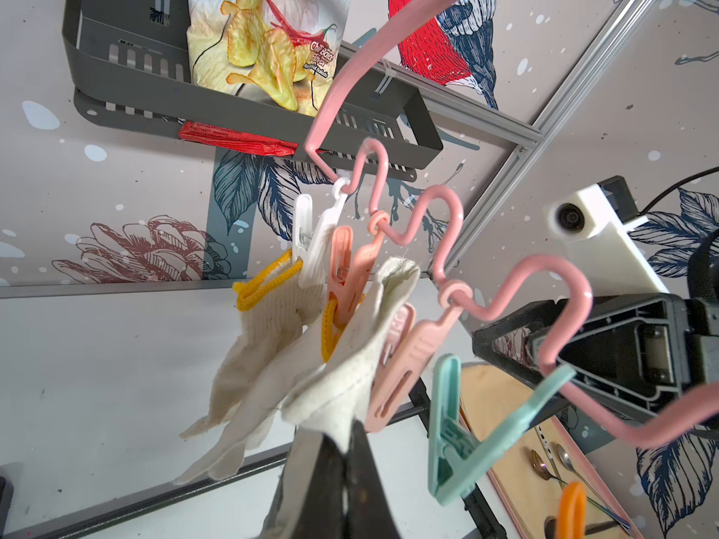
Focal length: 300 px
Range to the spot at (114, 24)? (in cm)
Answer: 27.7
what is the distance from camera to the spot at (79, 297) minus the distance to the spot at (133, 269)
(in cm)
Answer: -6.8
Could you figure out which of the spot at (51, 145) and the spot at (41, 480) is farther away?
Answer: spot at (51, 145)
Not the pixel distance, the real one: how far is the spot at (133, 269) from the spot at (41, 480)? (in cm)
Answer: 30.2
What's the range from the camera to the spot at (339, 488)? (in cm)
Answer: 7.0
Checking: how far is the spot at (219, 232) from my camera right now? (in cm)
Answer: 55.4
